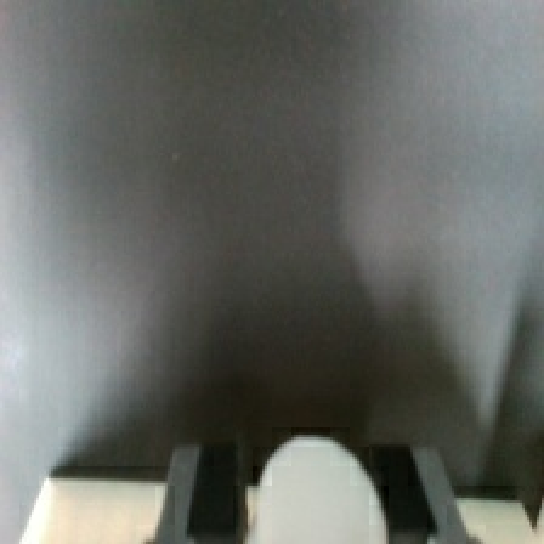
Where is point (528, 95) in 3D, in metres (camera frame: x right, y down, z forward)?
(0.051, -0.019, 0.077)

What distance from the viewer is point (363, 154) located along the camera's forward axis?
0.079 metres

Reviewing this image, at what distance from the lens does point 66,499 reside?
89 mm

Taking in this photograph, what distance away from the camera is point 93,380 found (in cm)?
8.9

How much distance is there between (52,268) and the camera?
8.2 cm

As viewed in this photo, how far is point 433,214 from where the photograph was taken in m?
0.082

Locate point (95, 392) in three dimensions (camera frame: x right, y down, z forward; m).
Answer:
(-0.042, 0.016, 0.090)

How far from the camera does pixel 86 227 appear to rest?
0.263 feet

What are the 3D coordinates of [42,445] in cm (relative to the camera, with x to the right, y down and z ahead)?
(-5.6, 2.4, 9.3)

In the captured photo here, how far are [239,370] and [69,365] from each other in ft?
0.127

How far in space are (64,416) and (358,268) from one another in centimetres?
7.2

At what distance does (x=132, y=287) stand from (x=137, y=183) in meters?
0.014

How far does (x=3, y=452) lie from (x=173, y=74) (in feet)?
0.224

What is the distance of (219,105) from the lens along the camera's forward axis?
75 millimetres

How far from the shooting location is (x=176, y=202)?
0.261 ft

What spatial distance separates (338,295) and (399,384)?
0.021 m

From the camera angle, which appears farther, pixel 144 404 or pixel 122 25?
pixel 144 404

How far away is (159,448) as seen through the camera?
9.4cm

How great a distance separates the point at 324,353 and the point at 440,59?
0.140 feet
